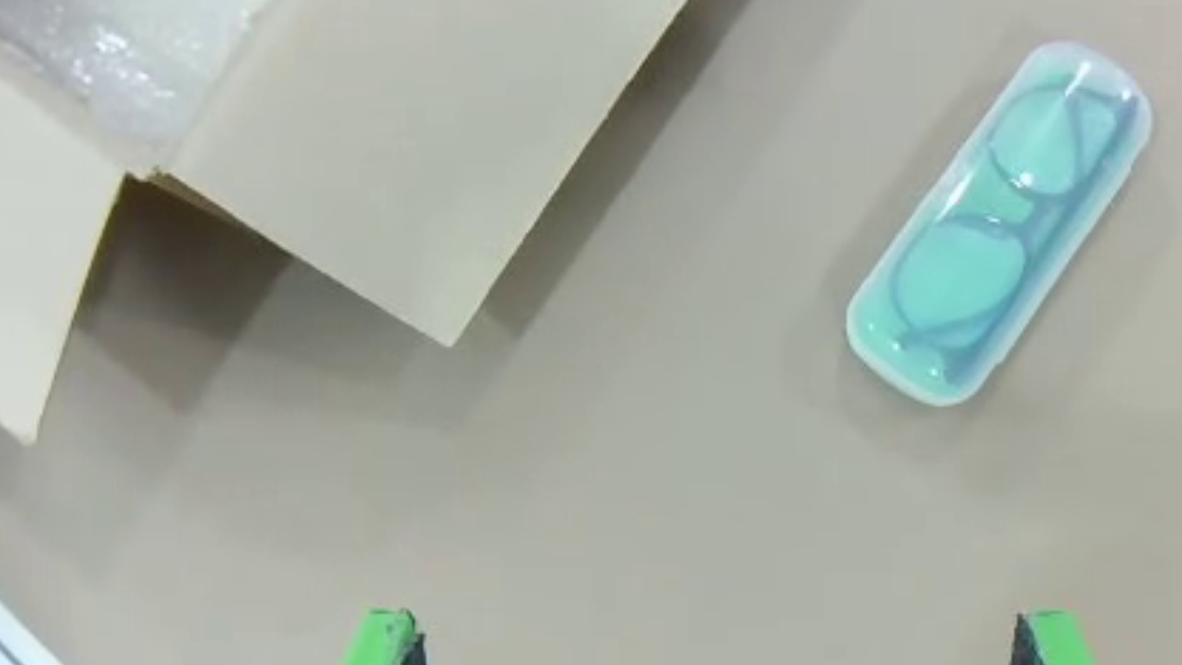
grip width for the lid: 62 mm.
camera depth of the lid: 397 mm.
